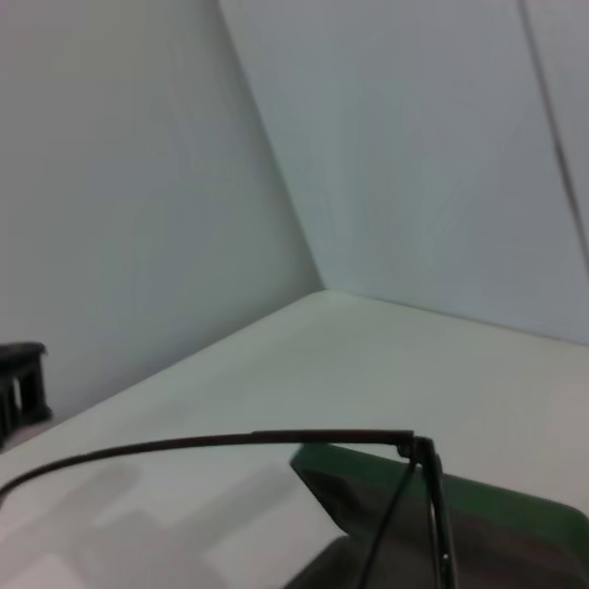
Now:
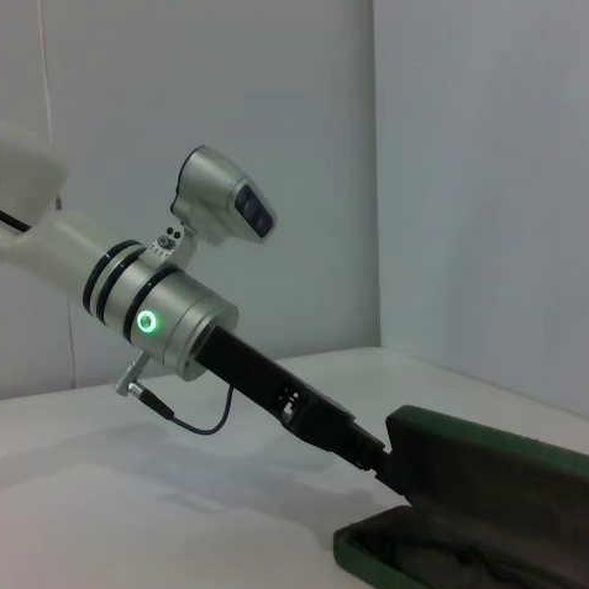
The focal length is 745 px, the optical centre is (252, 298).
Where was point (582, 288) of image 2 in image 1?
[506, 203]
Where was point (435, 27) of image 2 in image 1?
out of view
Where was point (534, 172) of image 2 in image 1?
[424, 89]
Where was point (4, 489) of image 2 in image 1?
out of view
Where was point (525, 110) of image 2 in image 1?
[395, 24]
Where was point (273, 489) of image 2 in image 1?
[234, 535]
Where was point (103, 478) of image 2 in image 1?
[63, 571]
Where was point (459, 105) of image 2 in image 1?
[331, 30]
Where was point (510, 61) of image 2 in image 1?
out of view
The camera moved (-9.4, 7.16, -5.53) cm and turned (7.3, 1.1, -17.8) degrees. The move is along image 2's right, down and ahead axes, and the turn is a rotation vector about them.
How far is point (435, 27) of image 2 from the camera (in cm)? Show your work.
In image 1: out of view, so can't triangulate
Estimated depth: about 77.5 cm
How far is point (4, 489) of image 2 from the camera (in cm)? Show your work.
In image 1: out of view, so can't triangulate
Estimated depth: about 53.8 cm
